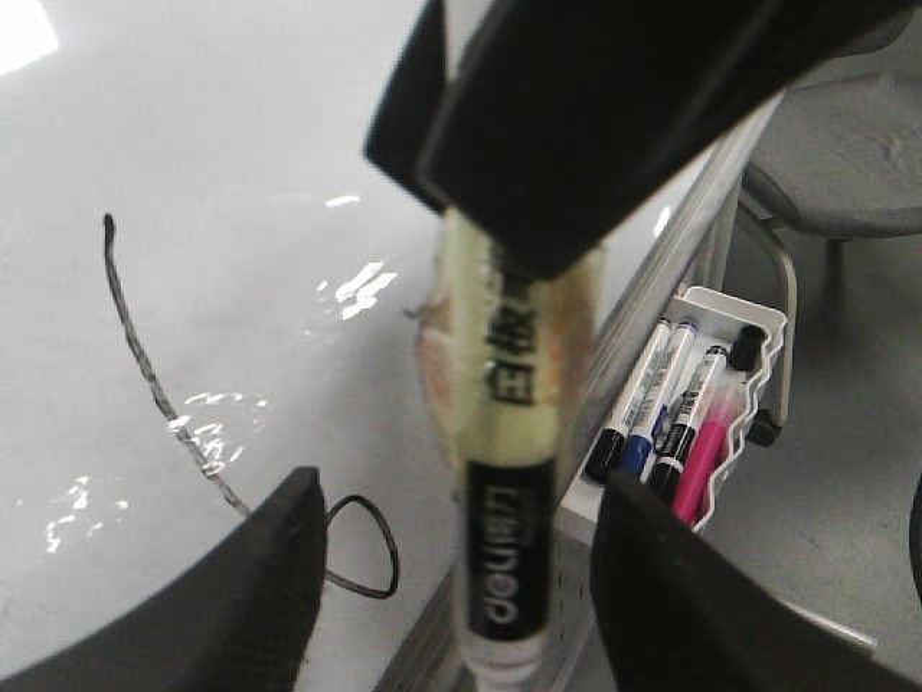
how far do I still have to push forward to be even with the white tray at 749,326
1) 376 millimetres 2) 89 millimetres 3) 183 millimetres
1) 376 millimetres
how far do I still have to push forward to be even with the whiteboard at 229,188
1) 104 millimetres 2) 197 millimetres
1) 104 millimetres
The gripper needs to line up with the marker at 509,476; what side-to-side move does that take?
right: 6 millimetres
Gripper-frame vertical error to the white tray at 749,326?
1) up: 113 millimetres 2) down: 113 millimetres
2) down: 113 millimetres
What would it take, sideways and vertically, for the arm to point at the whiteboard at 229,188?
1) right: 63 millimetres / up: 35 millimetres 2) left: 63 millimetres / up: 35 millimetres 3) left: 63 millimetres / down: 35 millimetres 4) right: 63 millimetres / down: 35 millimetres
2) left: 63 millimetres / up: 35 millimetres
